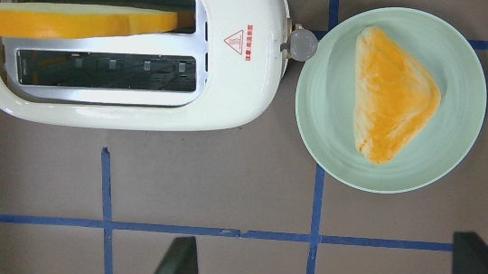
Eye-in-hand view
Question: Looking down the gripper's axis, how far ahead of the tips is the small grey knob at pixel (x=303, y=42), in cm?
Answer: ~16.5 cm

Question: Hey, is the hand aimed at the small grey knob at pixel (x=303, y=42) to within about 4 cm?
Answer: No

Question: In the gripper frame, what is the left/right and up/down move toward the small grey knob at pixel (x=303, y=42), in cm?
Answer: Left 0.3 cm; up 7.6 cm

